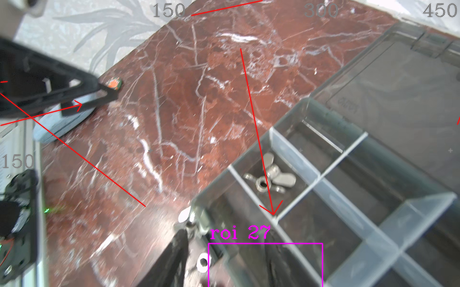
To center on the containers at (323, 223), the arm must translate right.
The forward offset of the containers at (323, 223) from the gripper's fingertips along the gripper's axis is 3 inches.
